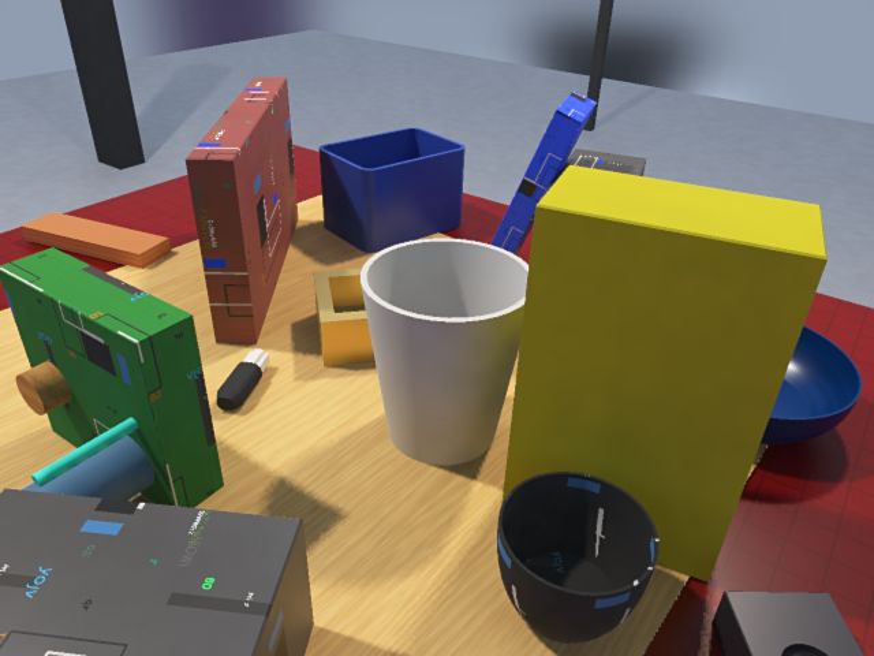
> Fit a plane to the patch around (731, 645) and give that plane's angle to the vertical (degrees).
0
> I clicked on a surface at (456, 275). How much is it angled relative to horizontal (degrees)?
82
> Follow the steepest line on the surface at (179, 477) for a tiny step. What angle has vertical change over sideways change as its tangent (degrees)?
90
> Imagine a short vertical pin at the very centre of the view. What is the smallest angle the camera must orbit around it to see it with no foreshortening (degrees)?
32
